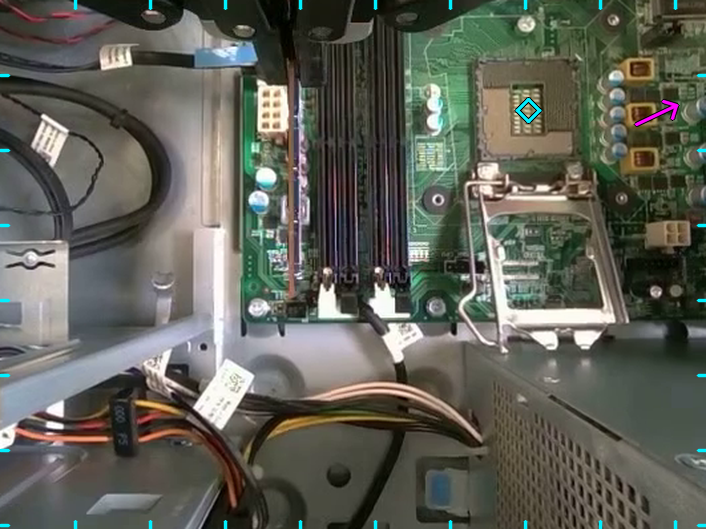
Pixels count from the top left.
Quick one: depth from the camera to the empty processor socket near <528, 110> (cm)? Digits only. 21.6
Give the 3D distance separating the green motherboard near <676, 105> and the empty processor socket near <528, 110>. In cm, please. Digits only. 6.2
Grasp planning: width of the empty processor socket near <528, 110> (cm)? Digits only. 4.0
